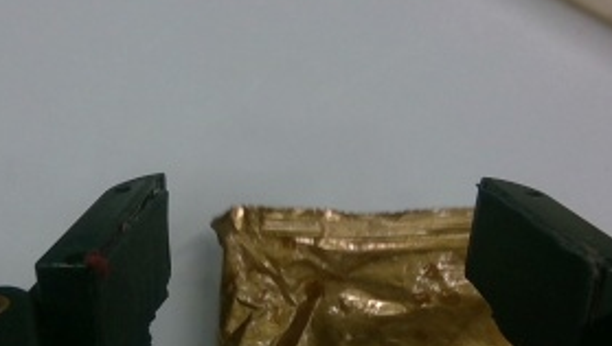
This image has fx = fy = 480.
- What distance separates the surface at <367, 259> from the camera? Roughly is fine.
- 13 centimetres
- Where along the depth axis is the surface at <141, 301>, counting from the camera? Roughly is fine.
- 8 centimetres
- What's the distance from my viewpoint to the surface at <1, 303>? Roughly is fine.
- 6 centimetres
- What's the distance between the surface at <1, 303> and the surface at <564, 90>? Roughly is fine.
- 24 centimetres
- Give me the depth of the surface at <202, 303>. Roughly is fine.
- 14 centimetres
